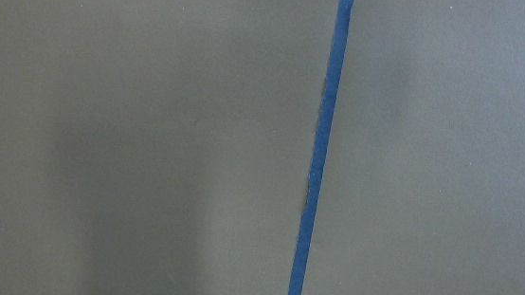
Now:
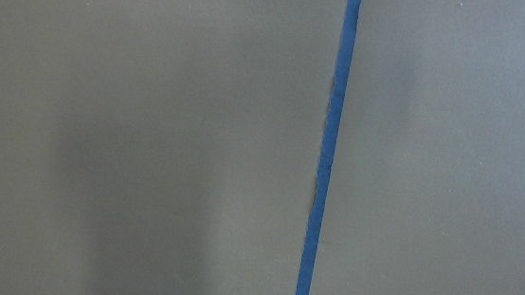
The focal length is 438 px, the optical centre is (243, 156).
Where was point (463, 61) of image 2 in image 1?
[454, 63]
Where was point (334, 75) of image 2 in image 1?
[326, 77]
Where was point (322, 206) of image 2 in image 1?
[314, 206]
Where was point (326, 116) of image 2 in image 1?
[318, 117]
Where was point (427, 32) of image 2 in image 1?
[418, 35]
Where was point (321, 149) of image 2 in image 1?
[313, 150]
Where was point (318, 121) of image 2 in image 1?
[311, 123]
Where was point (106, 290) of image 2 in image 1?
[99, 291]
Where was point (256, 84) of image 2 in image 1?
[249, 86]
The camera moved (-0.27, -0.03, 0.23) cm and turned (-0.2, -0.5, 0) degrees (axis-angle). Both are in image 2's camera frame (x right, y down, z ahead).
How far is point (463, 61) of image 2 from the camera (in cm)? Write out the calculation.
In image 1: (454, 63)
Lens distortion: small
Without the rotation = (454, 63) rotated by (0.2, 0.5, 0) degrees = (459, 61)
Disparity in x = 459 − 463 = -4 px, too small to triangulate
Estimated depth ≈ 31.1 cm
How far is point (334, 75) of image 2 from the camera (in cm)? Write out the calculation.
In image 1: (326, 77)
Lens distortion: small
Without the rotation = (326, 77) rotated by (0.2, 0.5, 0) degrees = (330, 75)
Disparity in x = 330 − 334 = -4 px, too small to triangulate
Estimated depth ≈ 31.5 cm
